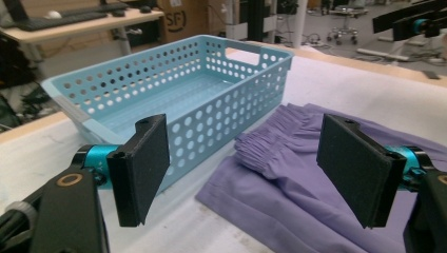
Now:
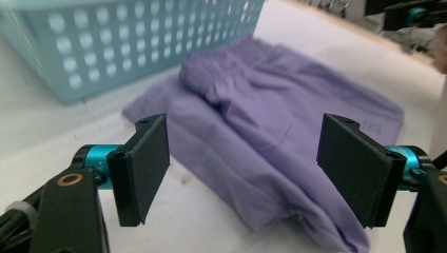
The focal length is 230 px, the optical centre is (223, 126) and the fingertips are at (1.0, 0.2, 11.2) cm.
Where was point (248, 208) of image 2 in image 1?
out of view
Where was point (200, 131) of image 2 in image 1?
[266, 207]
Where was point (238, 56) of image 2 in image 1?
[279, 128]
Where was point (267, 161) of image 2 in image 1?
[333, 231]
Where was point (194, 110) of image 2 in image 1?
[256, 188]
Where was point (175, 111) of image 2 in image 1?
[240, 190]
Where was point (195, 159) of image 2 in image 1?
[266, 233]
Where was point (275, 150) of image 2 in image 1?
[337, 218]
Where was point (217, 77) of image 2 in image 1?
[268, 153]
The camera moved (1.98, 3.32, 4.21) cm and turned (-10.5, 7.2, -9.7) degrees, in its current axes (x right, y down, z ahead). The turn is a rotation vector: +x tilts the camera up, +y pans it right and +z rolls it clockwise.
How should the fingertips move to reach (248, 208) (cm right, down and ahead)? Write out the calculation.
Same point in image 1: out of view, so can't triangulate
Estimated depth ~ 14.2 cm
Right of the camera = (x - centre x) * depth / focal length = (248 - 223) * 14.2 / 230 = 1.5 cm
Down from the camera = (y - centre y) * depth / focal length = (208 - 126) * 14.2 / 230 = 5.1 cm
Offset = (right, down, depth) - fingertips = (1.5, 5.1, 14.2) - (1.0, 0.2, 11.2) = (0.5, 4.9, 3.0) cm
Between the fingers? no
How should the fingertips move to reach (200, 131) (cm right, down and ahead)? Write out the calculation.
Same point in image 1: (266, 207)
Lens distortion: small
With the camera's turn undone = (266, 207) rotated by (10.5, -7.2, 9.7) degrees = (225, 165)
Disparity in y = 165 - 131 = 34 px
Pixels from centre = 165 - 126 = 39 px
Depth = (focal length * move down - pixels from centre * move ahead) / disparity = (230 * 3.32 - 39 * 4.21) / 34 = (763.6 - 164.19) / 34 = 599.41 / 34 = 17.6 cm
Right of the camera = (x - centre x) * depth / focal length = (200 - 223) * 17.6 / 230 = -1.8 cm
Down from the camera = (y - centre y) * depth / focal length = (131 - 126) * 17.6 / 230 = 0.4 cm
Offset = (right, down, depth) - fingertips = (-1.8, 0.4, 17.6) - (1.0, 0.2, 11.2) = (-2.8, 0.2, 6.4) cm
Between the fingers? no
